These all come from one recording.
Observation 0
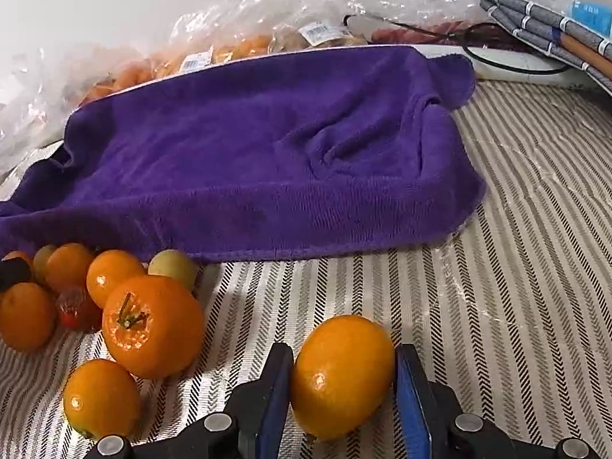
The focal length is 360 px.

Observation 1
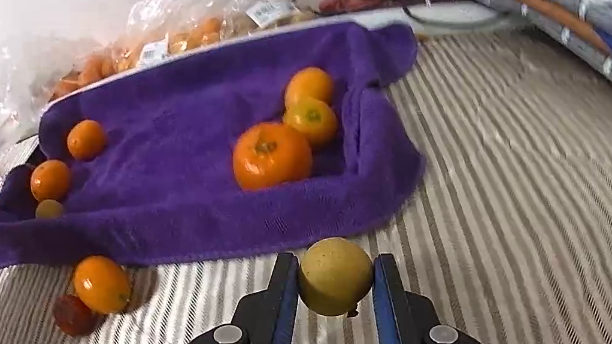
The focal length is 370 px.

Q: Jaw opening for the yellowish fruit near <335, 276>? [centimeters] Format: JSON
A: {"value_cm": 2.3}
